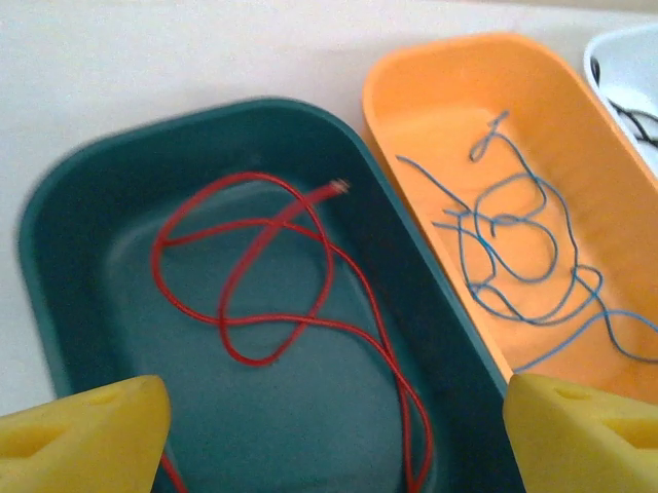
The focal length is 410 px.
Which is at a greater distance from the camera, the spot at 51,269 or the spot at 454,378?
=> spot at 454,378
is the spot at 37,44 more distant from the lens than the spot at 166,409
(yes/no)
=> Yes
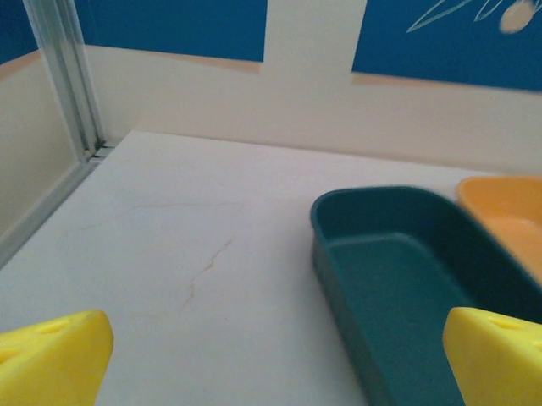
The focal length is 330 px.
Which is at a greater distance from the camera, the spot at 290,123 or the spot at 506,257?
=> spot at 290,123
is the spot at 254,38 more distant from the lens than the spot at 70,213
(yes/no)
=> Yes
